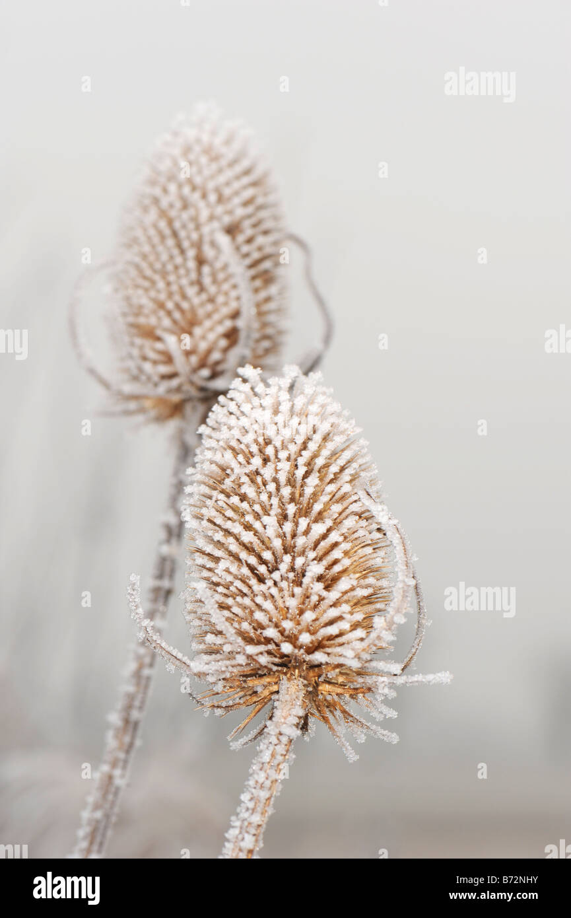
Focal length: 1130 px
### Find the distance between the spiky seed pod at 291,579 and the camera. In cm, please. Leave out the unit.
23.0

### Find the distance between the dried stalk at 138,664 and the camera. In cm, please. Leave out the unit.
31.0

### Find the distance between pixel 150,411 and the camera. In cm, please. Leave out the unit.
34.8

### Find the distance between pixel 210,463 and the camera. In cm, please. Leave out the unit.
24.0

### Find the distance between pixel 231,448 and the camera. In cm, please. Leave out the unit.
24.0

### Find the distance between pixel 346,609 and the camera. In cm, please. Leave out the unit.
23.1

